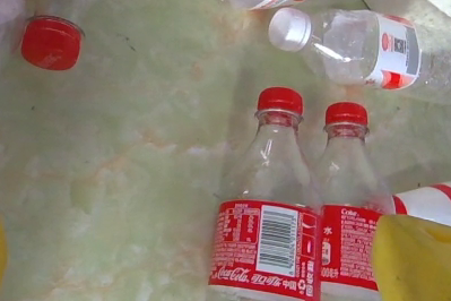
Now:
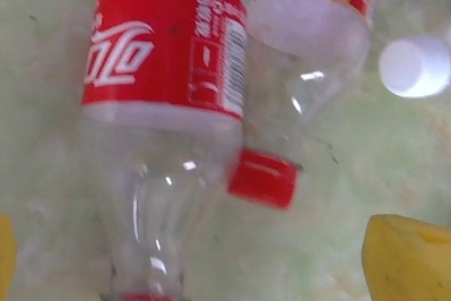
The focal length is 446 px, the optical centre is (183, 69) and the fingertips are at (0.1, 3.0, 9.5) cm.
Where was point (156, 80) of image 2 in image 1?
out of view
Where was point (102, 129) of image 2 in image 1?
out of view
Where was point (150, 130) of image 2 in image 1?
out of view
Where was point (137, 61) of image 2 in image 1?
out of view
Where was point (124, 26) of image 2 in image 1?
out of view
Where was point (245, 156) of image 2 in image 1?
[31, 23]
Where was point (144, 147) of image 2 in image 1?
out of view
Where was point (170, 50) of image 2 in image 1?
out of view
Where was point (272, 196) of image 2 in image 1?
[59, 50]
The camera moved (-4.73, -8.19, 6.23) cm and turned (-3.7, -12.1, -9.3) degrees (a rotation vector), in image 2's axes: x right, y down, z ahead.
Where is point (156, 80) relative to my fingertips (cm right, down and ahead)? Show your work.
Same point in image 1: out of view, so can't triangulate
Depth ≈ 14.7 cm
Right of the camera = (x - centre x) * depth / focal length = (156 - 183) * 14.7 / 446 = -0.9 cm
Down from the camera = (y - centre y) * depth / focal length = (80 - 69) * 14.7 / 446 = 0.4 cm
From the fingertips = (right, down, depth) - fingertips = (-0.9, 0.4, 14.7) - (0.1, 3.0, 9.5) = (-1.0, -2.6, 5.2) cm
Between the fingers? no
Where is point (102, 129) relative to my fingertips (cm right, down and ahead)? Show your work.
Same point in image 1: out of view, so can't triangulate
Depth ≈ 15.1 cm
Right of the camera = (x - centre x) * depth / focal length = (102 - 183) * 15.1 / 446 = -2.7 cm
Down from the camera = (y - centre y) * depth / focal length = (129 - 69) * 15.1 / 446 = 2.0 cm
From the fingertips = (right, down, depth) - fingertips = (-2.7, 2.0, 15.1) - (0.1, 3.0, 9.5) = (-2.8, -1.0, 5.6) cm
Between the fingers? no
